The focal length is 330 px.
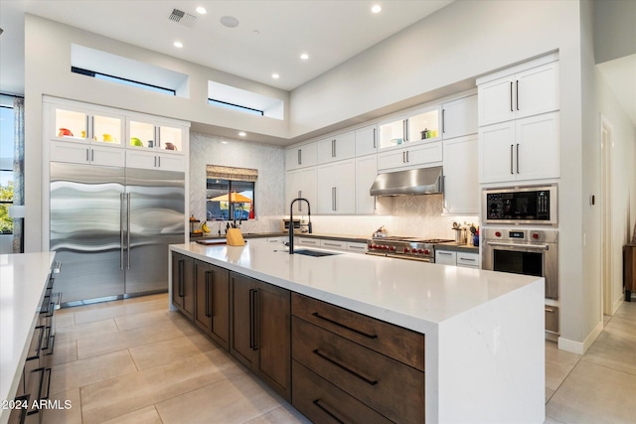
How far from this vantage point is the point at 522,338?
1.60 metres

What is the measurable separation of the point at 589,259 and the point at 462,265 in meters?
1.14

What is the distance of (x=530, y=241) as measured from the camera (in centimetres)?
324

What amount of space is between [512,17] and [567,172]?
5.48 ft

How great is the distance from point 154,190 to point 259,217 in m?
2.26

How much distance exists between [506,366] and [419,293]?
0.51 metres

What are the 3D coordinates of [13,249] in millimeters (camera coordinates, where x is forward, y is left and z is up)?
(5871, 5429, -673)

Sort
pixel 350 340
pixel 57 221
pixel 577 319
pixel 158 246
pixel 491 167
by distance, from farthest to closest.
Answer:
pixel 158 246 → pixel 57 221 → pixel 491 167 → pixel 577 319 → pixel 350 340

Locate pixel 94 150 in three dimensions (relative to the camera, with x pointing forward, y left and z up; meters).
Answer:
(4.57, 3.10, 0.86)

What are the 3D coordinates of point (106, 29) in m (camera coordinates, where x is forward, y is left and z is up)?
(4.36, 2.79, 2.42)

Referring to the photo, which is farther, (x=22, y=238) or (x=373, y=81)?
(x=22, y=238)

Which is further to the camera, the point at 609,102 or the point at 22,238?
the point at 22,238

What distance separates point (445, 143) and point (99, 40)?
4.85 m

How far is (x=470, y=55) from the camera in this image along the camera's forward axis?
12.0 ft

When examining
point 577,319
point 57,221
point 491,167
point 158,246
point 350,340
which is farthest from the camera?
point 158,246

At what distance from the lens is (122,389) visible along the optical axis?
234cm

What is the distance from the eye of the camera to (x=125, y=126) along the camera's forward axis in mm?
4793

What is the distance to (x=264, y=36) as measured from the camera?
14.9ft

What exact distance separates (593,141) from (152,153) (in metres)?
5.54

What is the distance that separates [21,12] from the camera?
4.02m

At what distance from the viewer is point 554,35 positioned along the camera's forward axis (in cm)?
305

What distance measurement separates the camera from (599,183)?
3.43m

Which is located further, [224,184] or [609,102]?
[224,184]
